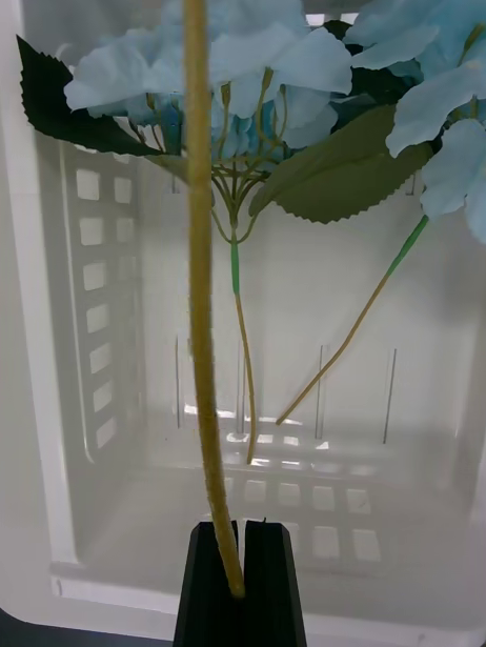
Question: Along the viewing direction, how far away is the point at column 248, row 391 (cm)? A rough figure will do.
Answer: 31

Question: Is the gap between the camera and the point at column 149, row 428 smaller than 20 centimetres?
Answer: No.

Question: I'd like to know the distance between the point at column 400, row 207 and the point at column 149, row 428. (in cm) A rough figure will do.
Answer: 25

